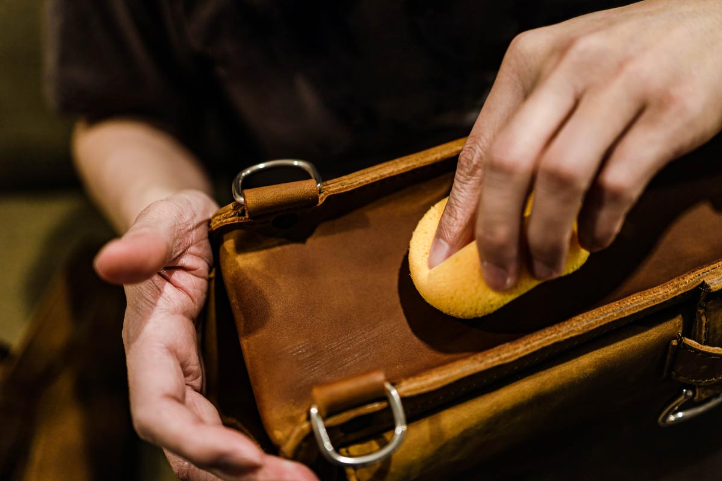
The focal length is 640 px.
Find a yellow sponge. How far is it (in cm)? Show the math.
Position in the image: (466, 272)
Edge pixels: (408, 265), (577, 268)
Span in the image = sqrt((577 - 408)^2 + (268 - 265)^2) = 169 px
Physical span ≈ 7.6 cm
Depth = focal length * physical span / span in the image = 640 * 7.6 / 169 = 28.8 cm
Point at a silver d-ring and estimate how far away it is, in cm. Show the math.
Position in the image: (365, 457)
Edge pixels: (319, 448), (405, 422)
Span in the image = sqrt((405 - 319)^2 + (448 - 422)^2) = 90 px
Physical span ≈ 3.6 cm
Depth = focal length * physical span / span in the image = 640 * 3.6 / 90 = 25.6 cm
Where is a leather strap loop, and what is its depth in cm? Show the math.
Position in the image: (349, 392)
Edge pixels: (314, 402), (385, 380)
Span in the image = sqrt((385 - 314)^2 + (402 - 380)^2) = 74 px
Physical span ≈ 3.0 cm
Depth = focal length * physical span / span in the image = 640 * 3.0 / 74 = 25.9 cm
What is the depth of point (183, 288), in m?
0.312
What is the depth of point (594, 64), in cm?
26.7
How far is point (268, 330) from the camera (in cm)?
29.4
